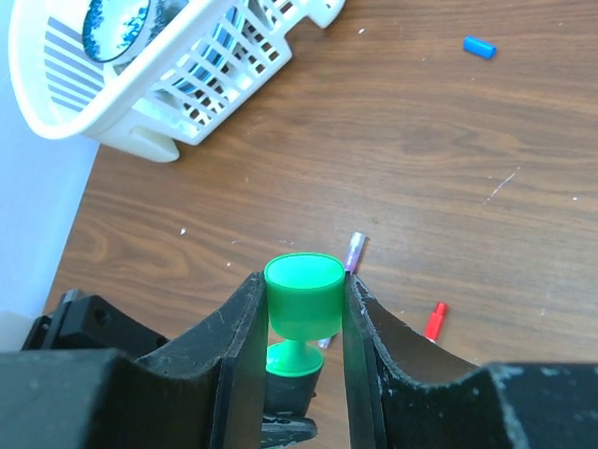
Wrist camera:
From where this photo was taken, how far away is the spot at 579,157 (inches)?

About 13.8 inches

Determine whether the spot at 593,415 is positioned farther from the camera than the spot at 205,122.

No

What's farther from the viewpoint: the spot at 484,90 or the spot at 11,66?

The spot at 11,66

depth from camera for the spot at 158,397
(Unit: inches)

About 1.7 inches

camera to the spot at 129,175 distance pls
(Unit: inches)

About 24.1 inches

